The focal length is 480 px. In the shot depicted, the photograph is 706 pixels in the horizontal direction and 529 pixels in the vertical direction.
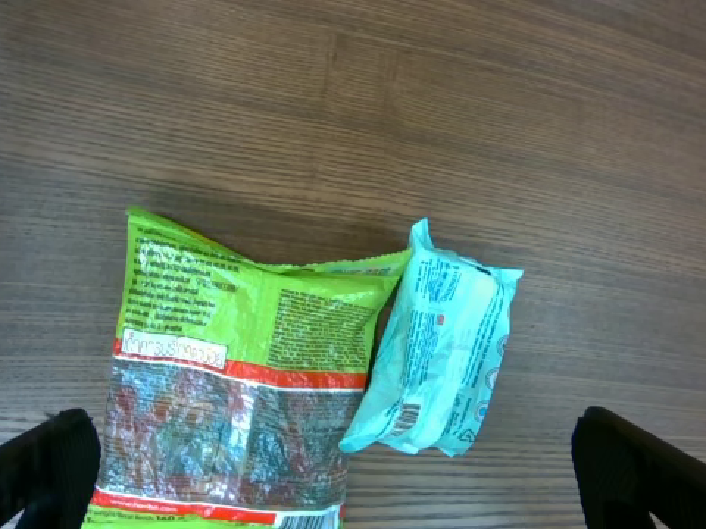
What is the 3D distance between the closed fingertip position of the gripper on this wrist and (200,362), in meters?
0.150

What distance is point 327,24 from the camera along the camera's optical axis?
263 mm

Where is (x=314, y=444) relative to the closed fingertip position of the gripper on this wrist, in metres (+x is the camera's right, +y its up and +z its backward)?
(-0.016, -0.057, -0.145)

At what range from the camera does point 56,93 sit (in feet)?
0.738

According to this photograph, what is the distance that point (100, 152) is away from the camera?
0.761 ft

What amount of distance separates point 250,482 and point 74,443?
0.167m

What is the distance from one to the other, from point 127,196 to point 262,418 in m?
0.130

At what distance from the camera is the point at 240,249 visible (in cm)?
25.4

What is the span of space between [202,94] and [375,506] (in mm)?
253

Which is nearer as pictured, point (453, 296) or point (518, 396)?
point (453, 296)

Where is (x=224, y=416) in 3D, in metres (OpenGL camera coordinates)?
(-0.063, -0.074, -0.231)

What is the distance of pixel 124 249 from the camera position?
237 mm

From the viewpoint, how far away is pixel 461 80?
28.8 cm

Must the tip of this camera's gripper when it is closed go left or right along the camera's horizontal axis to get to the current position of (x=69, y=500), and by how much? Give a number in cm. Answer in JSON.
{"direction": "left", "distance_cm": 4.7}

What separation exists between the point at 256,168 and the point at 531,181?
0.173m

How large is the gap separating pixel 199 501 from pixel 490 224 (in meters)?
0.224

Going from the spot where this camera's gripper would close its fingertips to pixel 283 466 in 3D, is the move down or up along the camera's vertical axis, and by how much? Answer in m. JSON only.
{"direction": "down", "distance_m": 0.067}

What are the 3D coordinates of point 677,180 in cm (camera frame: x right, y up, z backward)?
(22.9, 6.0, -34.2)

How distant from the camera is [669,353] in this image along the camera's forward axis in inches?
13.64

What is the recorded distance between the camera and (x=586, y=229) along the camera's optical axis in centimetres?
32.0

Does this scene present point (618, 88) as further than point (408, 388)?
Yes

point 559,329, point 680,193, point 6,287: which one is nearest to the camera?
point 6,287

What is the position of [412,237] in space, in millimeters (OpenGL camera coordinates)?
(31, 14, -255)

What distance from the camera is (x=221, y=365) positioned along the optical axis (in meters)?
0.228

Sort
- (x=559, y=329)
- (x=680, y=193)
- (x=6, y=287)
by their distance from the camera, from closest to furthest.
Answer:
(x=6, y=287), (x=559, y=329), (x=680, y=193)

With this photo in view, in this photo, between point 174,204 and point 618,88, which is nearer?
point 174,204

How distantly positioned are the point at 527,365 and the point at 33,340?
28.2 cm
